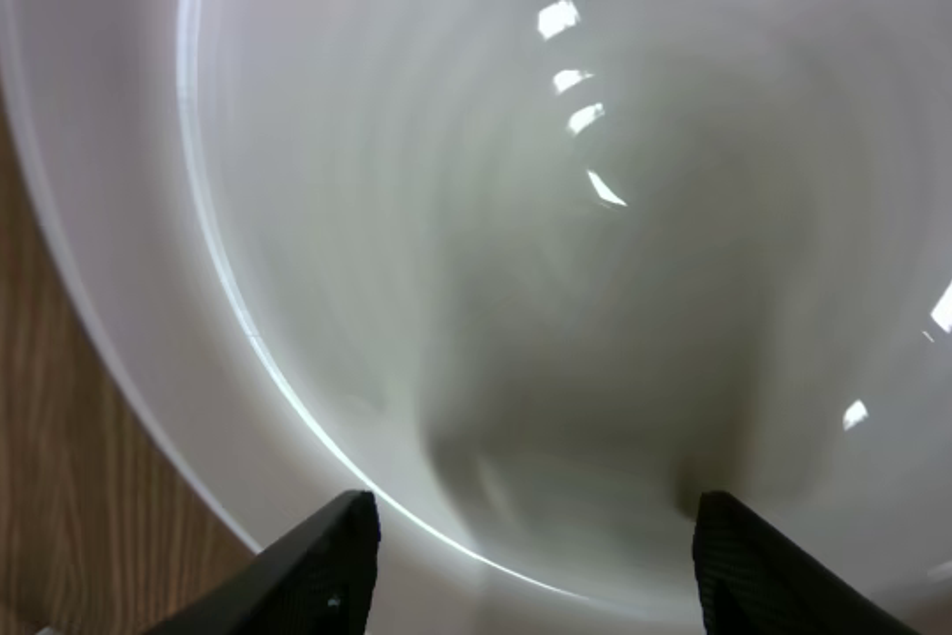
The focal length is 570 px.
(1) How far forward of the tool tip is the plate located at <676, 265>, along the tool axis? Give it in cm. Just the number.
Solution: 1.4
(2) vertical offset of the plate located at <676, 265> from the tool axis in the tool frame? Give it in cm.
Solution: 4.1 up
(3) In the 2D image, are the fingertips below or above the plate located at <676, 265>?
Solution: below
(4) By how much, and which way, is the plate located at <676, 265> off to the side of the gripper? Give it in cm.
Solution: 2.4 to the right
